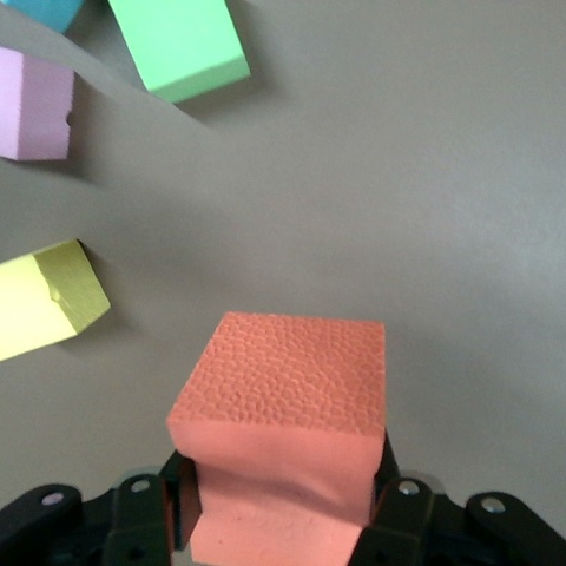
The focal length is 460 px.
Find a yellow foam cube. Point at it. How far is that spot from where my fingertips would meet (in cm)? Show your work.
Where the fingertips would meet: pixel (288, 460), depth ~ 16.4 cm
Yellow foam cube: pixel (28, 298), depth ~ 29.6 cm
Forward = object depth - fingertip depth = 29.6 - 16.4 = 13.2 cm
Right of the fingertips ~ -17.8 cm
Down from the fingertips ~ -5.5 cm
Distance = sqrt(forward**2 + right**2 + down**2) = sqrt(13.2**2 + (-17.8)**2 + (-5.5)**2) = 22.8 cm
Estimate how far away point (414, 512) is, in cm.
10.5
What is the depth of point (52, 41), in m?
0.31
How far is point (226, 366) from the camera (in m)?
0.13
